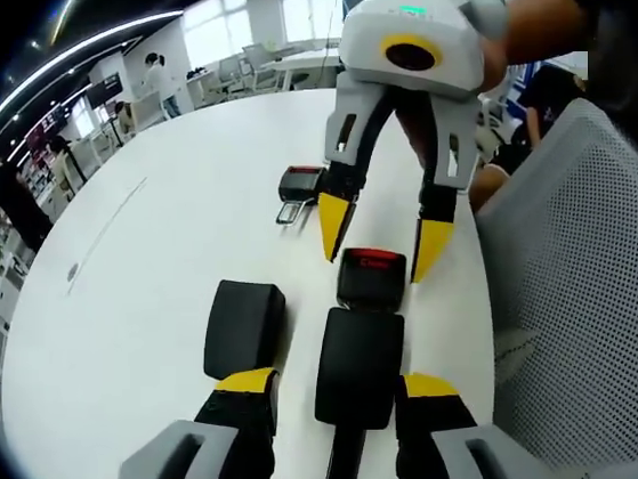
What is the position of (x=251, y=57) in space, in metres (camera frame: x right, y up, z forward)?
(-0.692, 1.817, 1.852)

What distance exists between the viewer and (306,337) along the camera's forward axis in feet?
0.570

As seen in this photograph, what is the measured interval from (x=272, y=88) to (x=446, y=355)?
245.2 cm

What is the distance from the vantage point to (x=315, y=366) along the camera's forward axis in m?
0.158

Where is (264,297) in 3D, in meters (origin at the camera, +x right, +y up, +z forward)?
(-0.039, -0.040, 0.165)

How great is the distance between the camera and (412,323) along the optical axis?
0.559 feet

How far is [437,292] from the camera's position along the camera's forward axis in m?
0.183

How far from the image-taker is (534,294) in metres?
0.143

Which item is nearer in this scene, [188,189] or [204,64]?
[188,189]

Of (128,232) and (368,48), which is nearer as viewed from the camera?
(368,48)

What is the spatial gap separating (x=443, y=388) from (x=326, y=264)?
149 mm

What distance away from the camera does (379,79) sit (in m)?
0.125

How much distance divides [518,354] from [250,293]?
225 millimetres

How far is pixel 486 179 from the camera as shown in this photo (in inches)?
26.54

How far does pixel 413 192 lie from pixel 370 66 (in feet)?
0.591

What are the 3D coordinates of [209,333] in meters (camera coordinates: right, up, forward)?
(-0.079, -0.065, 0.151)

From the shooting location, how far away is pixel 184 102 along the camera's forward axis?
2.666 m

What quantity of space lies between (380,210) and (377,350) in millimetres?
156

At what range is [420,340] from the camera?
161 mm

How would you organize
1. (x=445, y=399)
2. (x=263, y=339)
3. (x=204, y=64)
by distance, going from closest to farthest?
1. (x=445, y=399)
2. (x=263, y=339)
3. (x=204, y=64)

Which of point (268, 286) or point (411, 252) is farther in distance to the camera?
point (411, 252)

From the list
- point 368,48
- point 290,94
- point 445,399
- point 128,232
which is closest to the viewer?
point 445,399

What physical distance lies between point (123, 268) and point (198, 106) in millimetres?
3848
